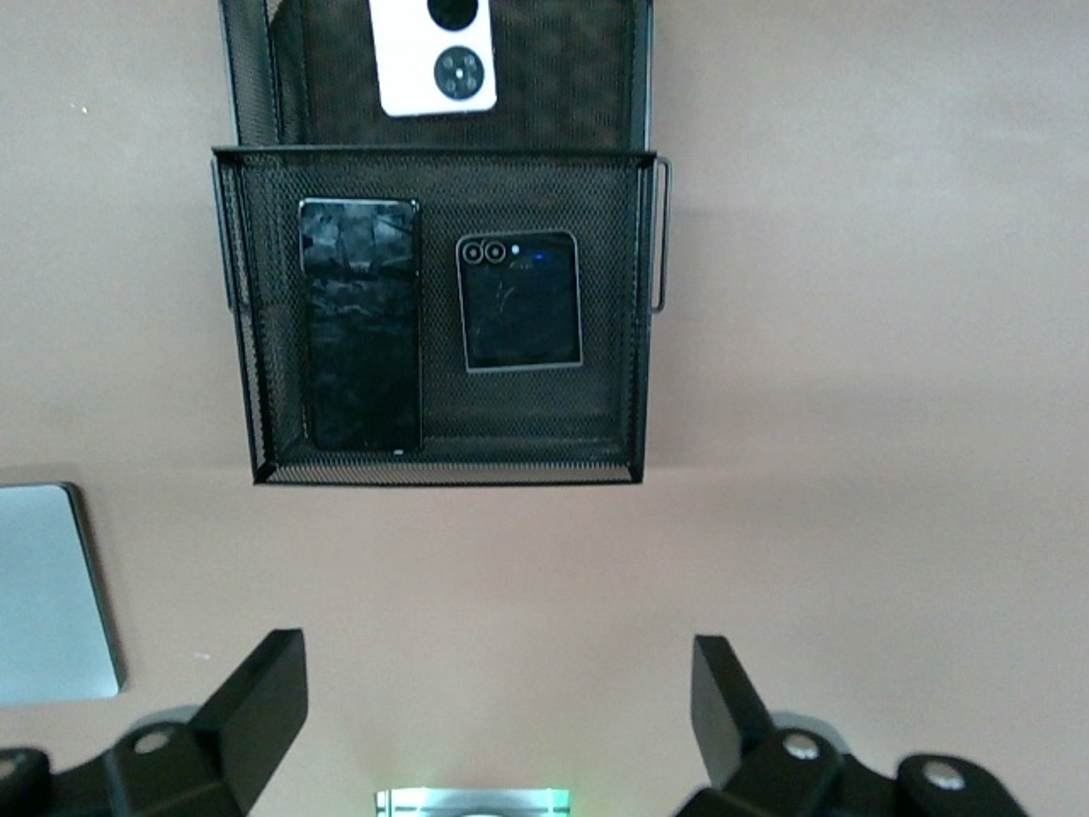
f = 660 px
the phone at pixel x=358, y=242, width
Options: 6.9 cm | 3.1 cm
6.9 cm
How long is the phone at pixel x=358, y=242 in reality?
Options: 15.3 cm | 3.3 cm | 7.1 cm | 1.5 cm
15.3 cm
